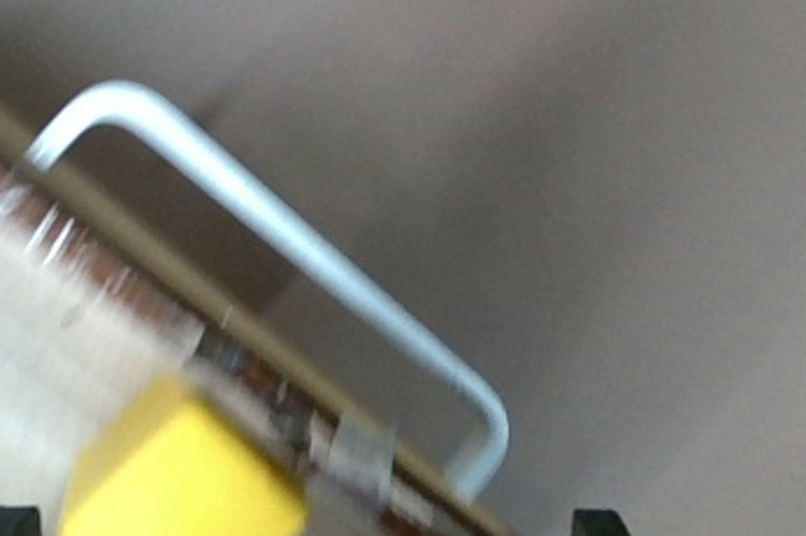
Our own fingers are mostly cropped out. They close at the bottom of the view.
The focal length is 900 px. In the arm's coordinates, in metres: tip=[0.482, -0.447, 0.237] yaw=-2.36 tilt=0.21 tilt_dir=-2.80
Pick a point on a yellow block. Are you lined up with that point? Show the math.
Yellow block: at (180, 516)
Spot straight below the gripper: (270, 376)
Error right in the image ≈ -0.026 m
Error up in the image ≈ -0.039 m
Image right, in the arm's axes = (cos(yaw), sin(yaw)) = (cos(-2.36), sin(-2.36)) = (-0.710, -0.704)
Image up, in the arm's axes = (-sin(yaw), cos(yaw)) = (0.704, -0.710)
Move = error right × image right + error up × image up = -0.026 × (-0.710, -0.704) + (-0.039) × (0.704, -0.710) = (-0.009, 0.046) m
Target = tip + move = (0.482, -0.447) + (-0.009, 0.046) = (0.473, -0.401) m
Length of the move = √((-0.009)² + 0.046²) = 0.047 m
Lined up (within 0.02 m)? 0.047 ≥ 0.02, so no
